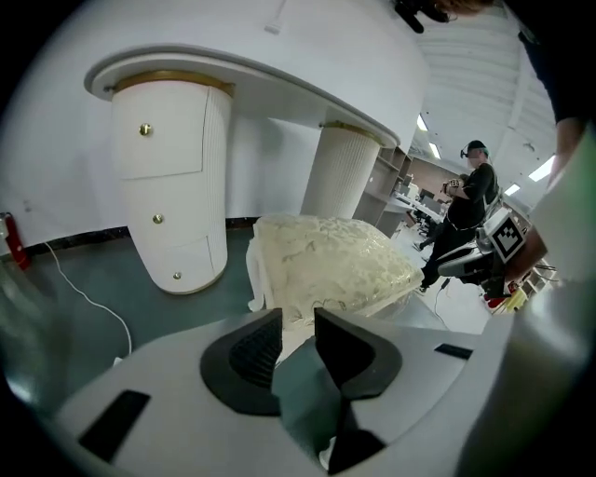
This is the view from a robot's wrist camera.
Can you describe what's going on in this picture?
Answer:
A black-tipped gripper faces a cream-coloured, patterned padded object in front of a white table with ribbed supports, while a person in dark clothes and a cap stands in the room to the right.
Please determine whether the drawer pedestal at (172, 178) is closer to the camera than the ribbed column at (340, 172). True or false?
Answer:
true
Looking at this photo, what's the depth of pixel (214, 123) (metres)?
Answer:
0.271
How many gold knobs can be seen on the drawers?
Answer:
Three knobs.
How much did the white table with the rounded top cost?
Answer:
The photo can't tell me that.
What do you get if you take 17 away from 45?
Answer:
Taking 17 away from 45 leaves 28.
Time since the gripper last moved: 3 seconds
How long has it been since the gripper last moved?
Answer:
3 seconds.
